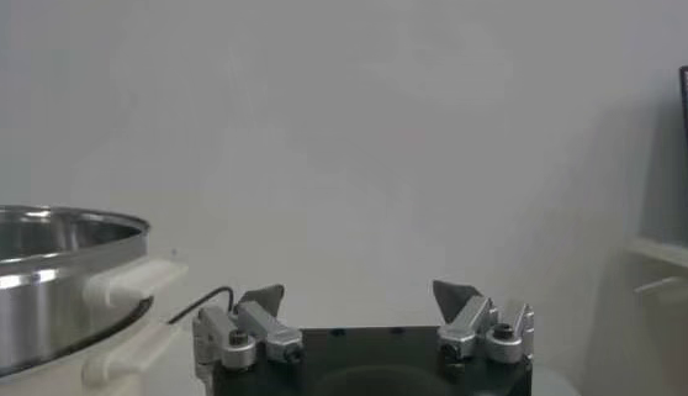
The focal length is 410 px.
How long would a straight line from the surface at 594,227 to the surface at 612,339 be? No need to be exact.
7 inches
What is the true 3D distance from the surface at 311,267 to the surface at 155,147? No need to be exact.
13 inches
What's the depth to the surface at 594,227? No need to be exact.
25 inches
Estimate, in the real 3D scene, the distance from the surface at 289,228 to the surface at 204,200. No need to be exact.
6 inches
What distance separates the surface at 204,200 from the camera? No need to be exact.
26 inches
